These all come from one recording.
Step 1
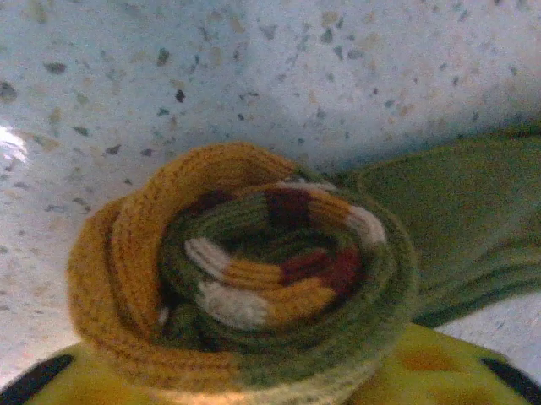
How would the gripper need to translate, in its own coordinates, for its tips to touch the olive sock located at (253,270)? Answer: Move the gripper 0.4 centimeters to the left, 3.6 centimeters up and 2.1 centimeters back.
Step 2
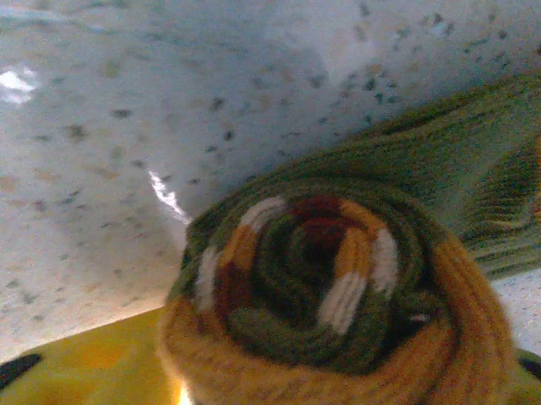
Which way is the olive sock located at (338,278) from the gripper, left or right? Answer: Going by the photo, right.
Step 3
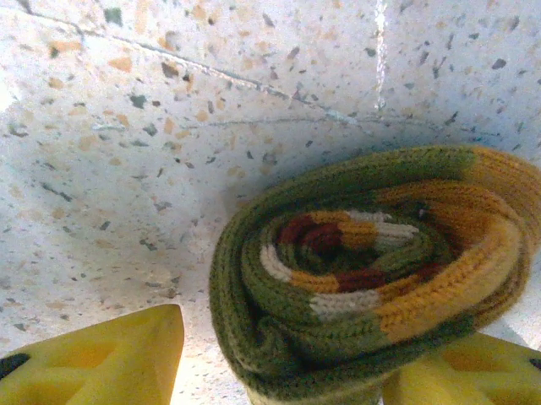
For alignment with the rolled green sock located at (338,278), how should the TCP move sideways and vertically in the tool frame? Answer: Adjust 1.2 centimeters to the right and 3.0 centimeters up.
